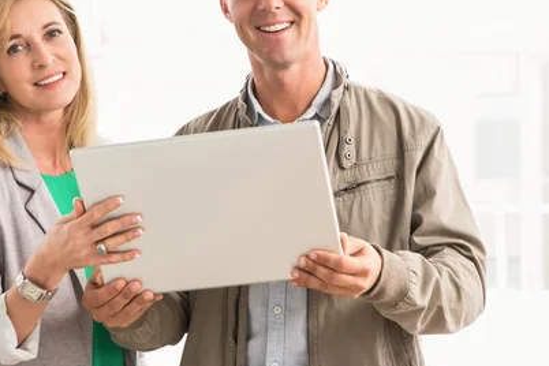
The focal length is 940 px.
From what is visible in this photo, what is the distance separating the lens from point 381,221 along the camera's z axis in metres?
1.64

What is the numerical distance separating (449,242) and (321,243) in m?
0.29

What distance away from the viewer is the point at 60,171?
6.06 feet

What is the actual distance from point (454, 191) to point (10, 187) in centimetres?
81

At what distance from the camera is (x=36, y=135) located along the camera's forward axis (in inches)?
73.0

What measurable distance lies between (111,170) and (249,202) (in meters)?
0.21

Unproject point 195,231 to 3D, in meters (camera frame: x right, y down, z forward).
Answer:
(-0.12, 0.08, 1.45)

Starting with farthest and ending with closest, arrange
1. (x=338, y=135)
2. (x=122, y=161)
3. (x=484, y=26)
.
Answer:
(x=484, y=26) > (x=338, y=135) > (x=122, y=161)

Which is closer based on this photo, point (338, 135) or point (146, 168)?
point (146, 168)

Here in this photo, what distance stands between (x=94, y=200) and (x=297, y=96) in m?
0.48

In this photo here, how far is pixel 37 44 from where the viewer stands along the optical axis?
5.81 feet

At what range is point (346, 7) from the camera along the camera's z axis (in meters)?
4.39

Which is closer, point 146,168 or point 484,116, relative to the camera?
point 146,168

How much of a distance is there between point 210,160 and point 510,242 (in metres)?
4.27

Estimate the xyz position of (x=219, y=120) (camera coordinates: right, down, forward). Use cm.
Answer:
(-11, -12, 182)

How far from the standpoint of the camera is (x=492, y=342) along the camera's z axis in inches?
173

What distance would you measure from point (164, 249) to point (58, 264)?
0.19 metres

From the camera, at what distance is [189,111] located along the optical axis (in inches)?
181

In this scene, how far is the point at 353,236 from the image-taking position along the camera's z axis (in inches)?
63.6

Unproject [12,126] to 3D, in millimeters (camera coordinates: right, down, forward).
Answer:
(-506, -110, 1796)

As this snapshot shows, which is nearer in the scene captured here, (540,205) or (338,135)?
(338,135)

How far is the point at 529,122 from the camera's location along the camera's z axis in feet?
15.7

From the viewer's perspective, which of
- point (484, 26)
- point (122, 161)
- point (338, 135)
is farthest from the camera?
point (484, 26)
